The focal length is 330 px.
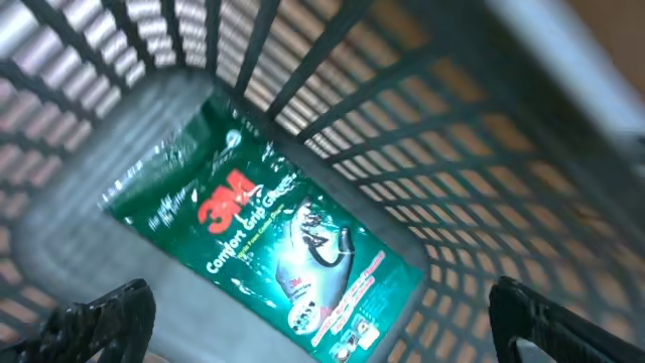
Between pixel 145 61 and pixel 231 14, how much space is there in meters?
0.106

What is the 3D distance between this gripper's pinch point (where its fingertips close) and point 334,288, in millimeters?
263

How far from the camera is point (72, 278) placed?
277 millimetres

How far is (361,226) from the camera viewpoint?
0.357m

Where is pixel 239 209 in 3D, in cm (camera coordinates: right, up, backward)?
(-8.3, -2.6, -31.8)

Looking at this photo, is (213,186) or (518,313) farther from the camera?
(213,186)

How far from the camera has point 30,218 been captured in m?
0.268

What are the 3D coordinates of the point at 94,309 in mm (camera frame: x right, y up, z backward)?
(-52, -29, -73)

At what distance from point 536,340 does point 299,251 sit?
27.5cm

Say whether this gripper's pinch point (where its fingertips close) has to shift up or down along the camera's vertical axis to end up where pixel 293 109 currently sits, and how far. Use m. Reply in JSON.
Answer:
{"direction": "up", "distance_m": 0.094}

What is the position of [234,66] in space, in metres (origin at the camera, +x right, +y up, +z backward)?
(-0.073, 0.094, -0.263)

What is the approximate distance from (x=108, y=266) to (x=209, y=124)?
0.507 feet

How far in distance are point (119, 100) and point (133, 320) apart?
10.07 inches

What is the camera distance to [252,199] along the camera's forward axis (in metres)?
0.322

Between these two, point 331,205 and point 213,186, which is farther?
point 331,205

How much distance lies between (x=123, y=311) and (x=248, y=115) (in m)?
0.255

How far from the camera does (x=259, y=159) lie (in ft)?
1.063

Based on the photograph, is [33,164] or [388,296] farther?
[388,296]

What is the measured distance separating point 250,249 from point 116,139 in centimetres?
15.6

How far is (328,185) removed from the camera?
344 millimetres

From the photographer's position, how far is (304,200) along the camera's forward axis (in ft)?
1.110

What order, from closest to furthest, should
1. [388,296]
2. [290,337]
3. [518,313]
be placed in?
1. [518,313]
2. [290,337]
3. [388,296]

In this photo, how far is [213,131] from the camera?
0.311 metres

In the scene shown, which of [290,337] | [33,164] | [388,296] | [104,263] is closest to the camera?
[33,164]

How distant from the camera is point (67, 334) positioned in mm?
64

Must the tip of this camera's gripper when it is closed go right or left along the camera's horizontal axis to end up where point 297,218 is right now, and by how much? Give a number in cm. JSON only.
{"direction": "left", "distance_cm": 2.6}

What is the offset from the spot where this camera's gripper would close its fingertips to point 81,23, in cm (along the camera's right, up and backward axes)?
(-14.5, 12.9, -9.9)
